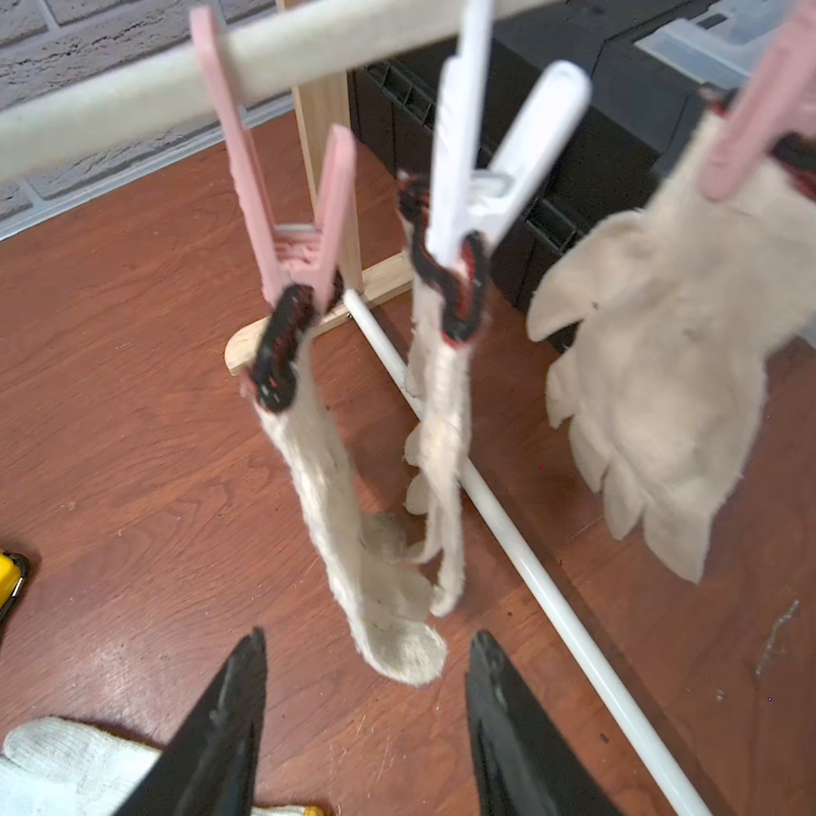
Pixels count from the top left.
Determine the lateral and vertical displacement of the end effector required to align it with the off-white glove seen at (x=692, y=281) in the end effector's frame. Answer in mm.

right 114 millimeters and up 50 millimeters

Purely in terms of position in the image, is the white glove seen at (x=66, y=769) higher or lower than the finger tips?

lower

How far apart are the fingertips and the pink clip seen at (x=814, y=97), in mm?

170 millimeters

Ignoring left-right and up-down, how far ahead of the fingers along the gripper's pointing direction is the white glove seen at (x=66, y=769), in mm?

75 millimeters

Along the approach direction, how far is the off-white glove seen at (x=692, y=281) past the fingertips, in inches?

4.0 inches

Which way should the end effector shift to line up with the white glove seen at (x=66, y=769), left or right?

left

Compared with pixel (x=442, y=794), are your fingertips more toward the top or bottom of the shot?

top

